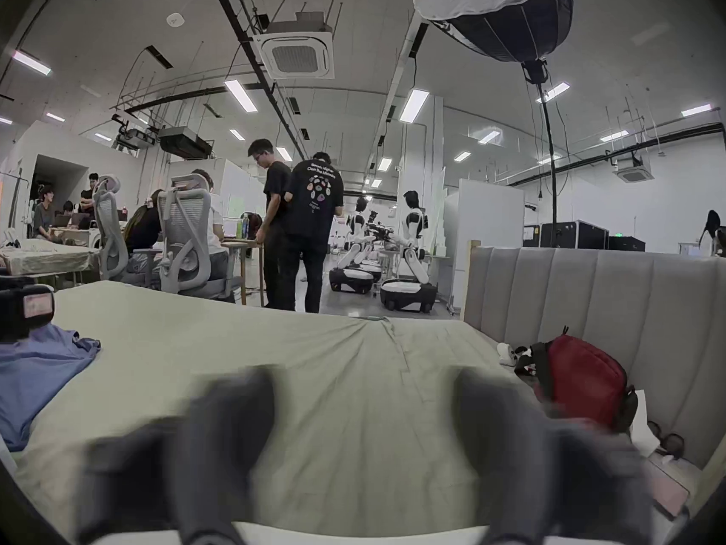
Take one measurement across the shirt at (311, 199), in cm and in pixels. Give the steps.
Physical size: about 39.2 cm
Edge pixels: (289, 192), (336, 207)
Size in pixels = sqrt((336 - 289)^2 + (207 - 192)^2) = 49 px
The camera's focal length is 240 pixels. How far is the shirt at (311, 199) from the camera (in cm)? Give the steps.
Depth = focal length * physical size / size in pixels = 240 * 39.2 / 49 = 192.0 cm
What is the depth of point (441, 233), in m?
3.65
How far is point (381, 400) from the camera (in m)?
0.44
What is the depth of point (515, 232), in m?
2.87
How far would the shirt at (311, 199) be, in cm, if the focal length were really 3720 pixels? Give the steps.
Depth = focal length * physical size / size in pixels = 3720 * 39.2 / 49 = 2976.0 cm
